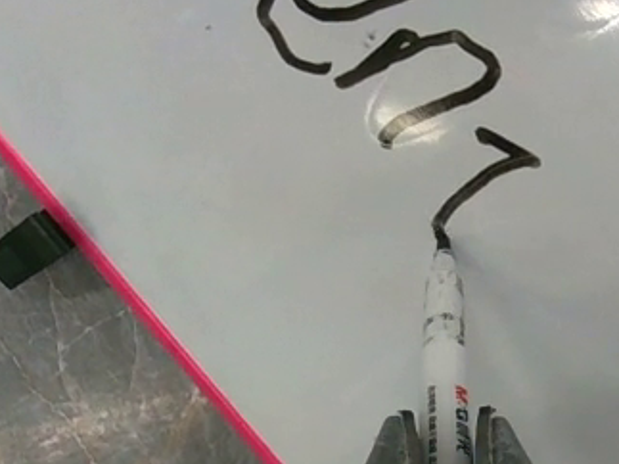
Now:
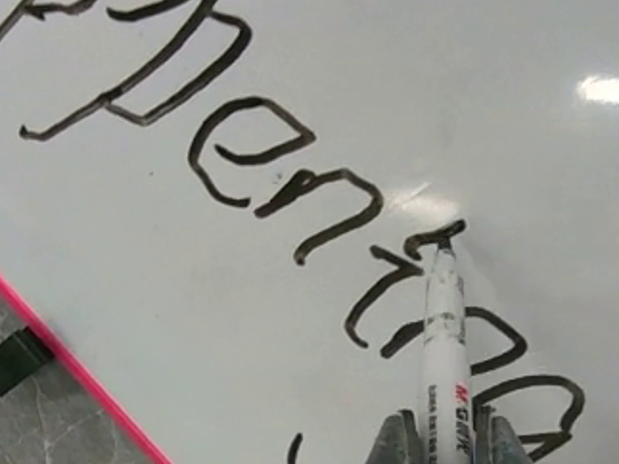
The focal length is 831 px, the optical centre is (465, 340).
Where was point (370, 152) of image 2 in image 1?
[493, 9]
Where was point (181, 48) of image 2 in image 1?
out of view
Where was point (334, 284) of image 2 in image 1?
[425, 173]
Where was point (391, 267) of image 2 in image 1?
[500, 155]
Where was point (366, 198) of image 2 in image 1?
[480, 68]
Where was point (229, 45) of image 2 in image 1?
out of view
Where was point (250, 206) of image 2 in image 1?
[330, 72]
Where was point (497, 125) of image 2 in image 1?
out of view
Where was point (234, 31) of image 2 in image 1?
out of view
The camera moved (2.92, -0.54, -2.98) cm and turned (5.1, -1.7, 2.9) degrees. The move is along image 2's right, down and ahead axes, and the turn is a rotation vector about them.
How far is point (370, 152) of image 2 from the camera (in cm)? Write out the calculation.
In image 1: (493, 9)
Lens distortion: small
Corrected for the turn = (493, 9) rotated by (-5.1, 1.7, -2.9) degrees = (502, 90)
Shift in x = 502 - 370 = 132 px
Pixels from centre = 502 - 465 = 37 px
Depth = (focal length · move right - pixels from centre · move ahead) / shift = (831 · 2.92 - 37 · (-2.98)) / 132 = (2426.52 - (-110.26)) / 132 = 2536.78 / 132 = 19.2 cm
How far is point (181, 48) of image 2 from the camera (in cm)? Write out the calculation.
In image 1: out of view, so can't triangulate
Depth by eye ≈ 20.0 cm
